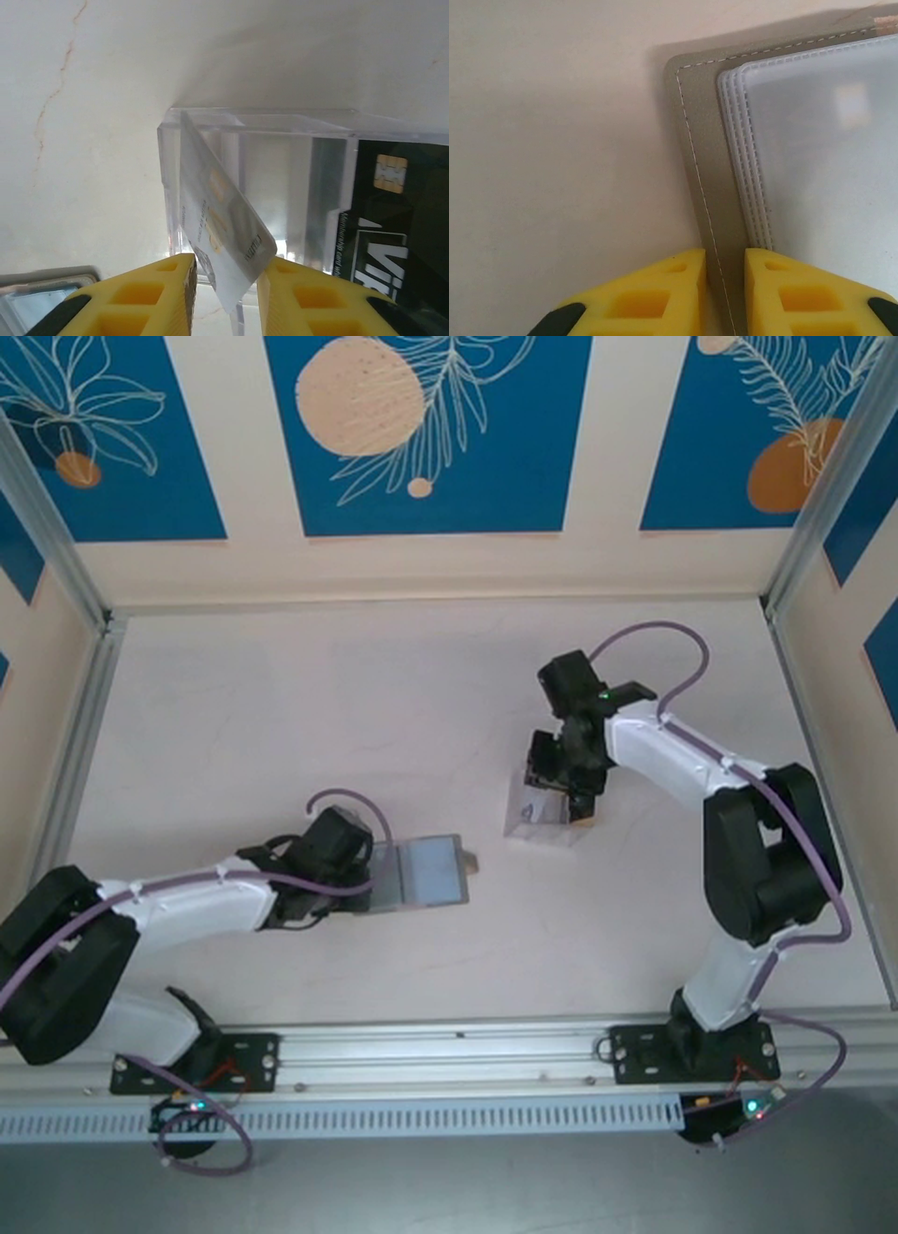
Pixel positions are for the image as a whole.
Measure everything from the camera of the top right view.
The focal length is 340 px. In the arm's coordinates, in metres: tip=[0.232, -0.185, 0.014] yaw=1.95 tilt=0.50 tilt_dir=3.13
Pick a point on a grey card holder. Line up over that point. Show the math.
Grey card holder: at (703, 147)
Where the gripper would land: (725, 265)
Error right in the picture ≈ -0.006 m
Error up in the picture ≈ 0.033 m
Picture right, in the arm's axes = (cos(yaw), sin(yaw)) = (cos(1.95), sin(1.95)) = (-0.370, 0.929)
Picture up, in the arm's axes = (-sin(yaw), cos(yaw)) = (-0.929, -0.370)
Move = error right × picture right + error up × picture up = -0.006 × (-0.370, 0.929) + 0.033 × (-0.929, -0.370) = (-0.028, -0.018) m
Goal = tip + move = (0.232, -0.185) + (-0.028, -0.018) = (0.204, -0.203) m
Distance to move = √((-0.028)² + (-0.018)²) = 0.033 m
Lined up already (within 0.02 m)? 0.033 ≥ 0.02, so no
